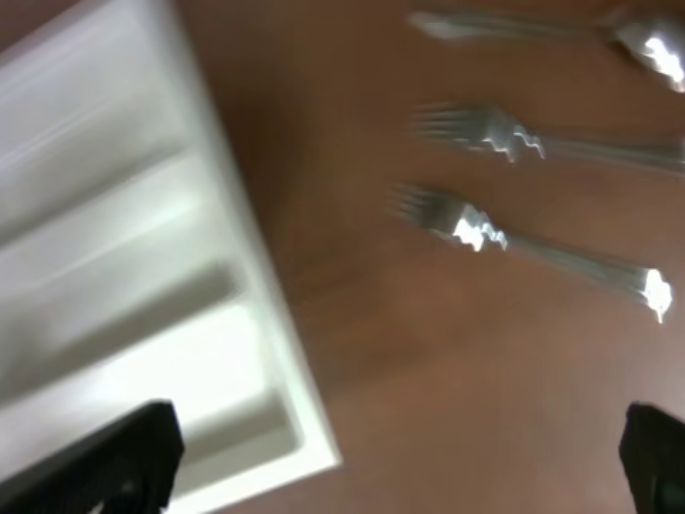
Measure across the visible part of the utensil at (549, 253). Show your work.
Actual span ≈ 18.5 cm
Edges: (399, 196), (671, 300)
Span in the image = √((671 − 399)² + (300 − 196)²) = 291 px
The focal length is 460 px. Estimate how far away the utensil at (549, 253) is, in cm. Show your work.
Depth = focal length × actual span / span in the image = 460 × 18.5 / 291 = 29.2 cm
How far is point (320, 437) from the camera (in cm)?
26.9
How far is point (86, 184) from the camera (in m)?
0.356
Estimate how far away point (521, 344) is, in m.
0.301
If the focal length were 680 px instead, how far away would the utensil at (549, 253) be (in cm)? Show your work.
Depth = focal length × actual span / span in the image = 680 × 18.5 / 291 = 43.2 cm
